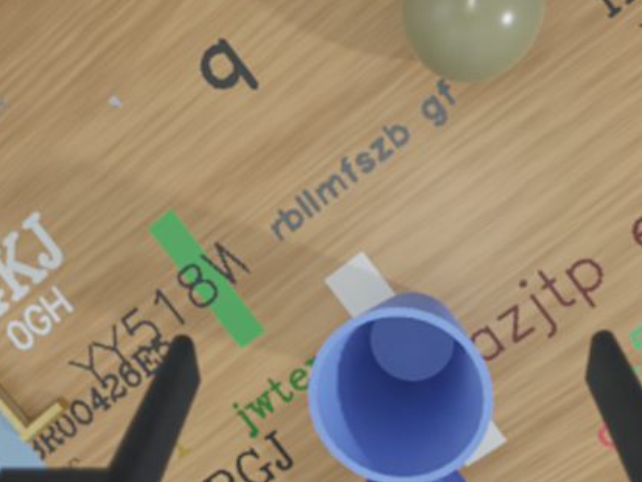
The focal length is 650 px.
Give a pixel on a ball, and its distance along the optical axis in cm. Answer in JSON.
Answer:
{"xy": [471, 5], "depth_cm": 23.7}

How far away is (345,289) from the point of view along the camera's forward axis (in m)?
0.314

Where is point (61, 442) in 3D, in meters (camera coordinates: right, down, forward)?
(-0.139, 0.108, 0.352)

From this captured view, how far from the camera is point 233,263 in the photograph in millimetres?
323

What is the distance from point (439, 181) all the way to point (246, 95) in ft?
0.325

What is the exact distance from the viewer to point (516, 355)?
30.1cm

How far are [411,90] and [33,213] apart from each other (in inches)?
7.85

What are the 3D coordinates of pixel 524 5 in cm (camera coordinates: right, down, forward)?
(7.5, -8.6, 24.0)

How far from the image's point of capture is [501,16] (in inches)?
9.38

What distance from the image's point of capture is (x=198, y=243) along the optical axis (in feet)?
1.069

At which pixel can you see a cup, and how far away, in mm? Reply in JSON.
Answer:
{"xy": [401, 392], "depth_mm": 294}

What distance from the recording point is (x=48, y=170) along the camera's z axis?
33.7cm

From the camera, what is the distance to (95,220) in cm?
33.5

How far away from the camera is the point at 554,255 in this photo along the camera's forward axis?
11.55 inches
